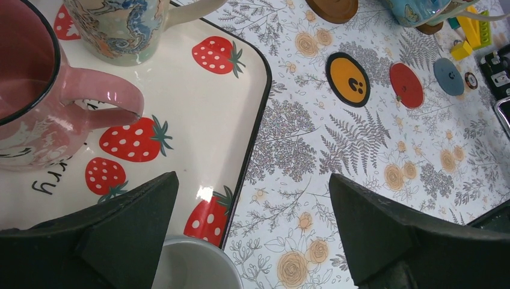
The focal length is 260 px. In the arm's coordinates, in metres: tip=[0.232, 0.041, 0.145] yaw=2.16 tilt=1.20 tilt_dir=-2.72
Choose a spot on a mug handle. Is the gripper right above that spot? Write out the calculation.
Mug handle: at (91, 84)
Spot straight below the gripper: (204, 199)
Error right in the picture ≈ -0.093 m
Error up in the picture ≈ 0.052 m
Picture right, in the arm's axes = (cos(yaw), sin(yaw)) = (cos(2.16), sin(2.16)) = (-0.556, 0.831)
Picture up, in the arm's axes = (-sin(yaw), cos(yaw)) = (-0.831, -0.556)
Move = error right × picture right + error up × picture up = -0.093 × (-0.556, 0.831) + 0.052 × (-0.831, -0.556) = (0.008, -0.106) m
Goal = tip + move = (0.232, 0.041) + (0.008, -0.106) = (0.240, -0.065) m
Distance to move = √(0.008² + (-0.106)²) = 0.106 m
Lined up (within 0.02 m)? 0.106 ≥ 0.02, so no
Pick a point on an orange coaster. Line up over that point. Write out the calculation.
Orange coaster: at (347, 77)
Spot straight below the gripper: (204, 199)
Error right in the picture ≈ 0.210 m
Error up in the picture ≈ 0.193 m
Picture right, in the arm's axes = (cos(yaw), sin(yaw)) = (cos(2.16), sin(2.16)) = (-0.556, 0.831)
Picture up, in the arm's axes = (-sin(yaw), cos(yaw)) = (-0.831, -0.556)
Move = error right × picture right + error up × picture up = 0.210 × (-0.556, 0.831) + 0.193 × (-0.831, -0.556) = (-0.277, 0.067) m
Goal = tip + move = (0.232, 0.041) + (-0.277, 0.067) = (-0.045, 0.108) m
Distance to move = √((-0.277)² + 0.067²) = 0.285 m
Lined up before moving (within 0.02 m)? 0.285 ≥ 0.02, so no
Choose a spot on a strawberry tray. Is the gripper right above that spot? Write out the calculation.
Strawberry tray: at (204, 102)
Spot straight below the gripper: (204, 199)
Error right in the picture ≈ -0.007 m
Error up in the picture ≈ 0.107 m
Picture right, in the arm's axes = (cos(yaw), sin(yaw)) = (cos(2.16), sin(2.16)) = (-0.556, 0.831)
Picture up, in the arm's axes = (-sin(yaw), cos(yaw)) = (-0.831, -0.556)
Move = error right × picture right + error up × picture up = -0.007 × (-0.556, 0.831) + 0.107 × (-0.831, -0.556) = (-0.085, -0.065) m
Goal = tip + move = (0.232, 0.041) + (-0.085, -0.065) = (0.147, -0.024) m
Distance to move = √((-0.085)² + (-0.065)²) = 0.107 m
Lined up (within 0.02 m)? 0.107 ≥ 0.02, so no
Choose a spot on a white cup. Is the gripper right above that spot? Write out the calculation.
White cup: at (195, 266)
Spot straight below the gripper: (204, 199)
Error right in the picture ≈ -0.013 m
Error up in the picture ≈ -0.057 m
Picture right, in the arm's axes = (cos(yaw), sin(yaw)) = (cos(2.16), sin(2.16)) = (-0.556, 0.831)
Picture up, in the arm's axes = (-sin(yaw), cos(yaw)) = (-0.831, -0.556)
Move = error right × picture right + error up × picture up = -0.013 × (-0.556, 0.831) + (-0.057) × (-0.831, -0.556) = (0.055, 0.021) m
Goal = tip + move = (0.232, 0.041) + (0.055, 0.021) = (0.287, 0.062) m
Distance to move = √(0.055² + 0.021²) = 0.059 m
Lined up (within 0.02 m)? 0.059 ≥ 0.02, so no
